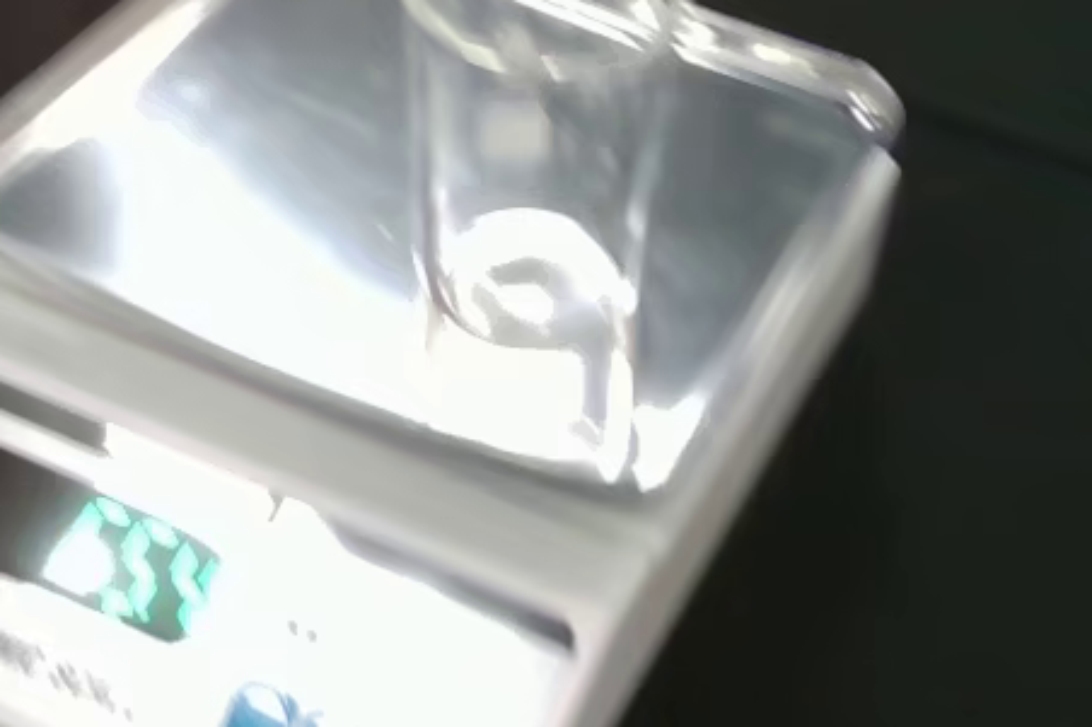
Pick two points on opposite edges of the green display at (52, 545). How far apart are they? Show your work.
Real size ~ 2.2 cm
Edges: (38, 580), (80, 483)
Apparent size = sqrt((80 - 38)**2 + (580 - 483)**2) = 106 px
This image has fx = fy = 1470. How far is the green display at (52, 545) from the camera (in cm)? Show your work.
Depth = focal length * real size / apparent size = 1470 * 2.2 / 106 = 30.5 cm
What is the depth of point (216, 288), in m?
0.323
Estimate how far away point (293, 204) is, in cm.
34.3
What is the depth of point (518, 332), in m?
0.326
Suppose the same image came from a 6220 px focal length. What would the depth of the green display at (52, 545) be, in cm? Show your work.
Depth = focal length * real size / apparent size = 6220 * 2.2 / 106 = 129.1 cm
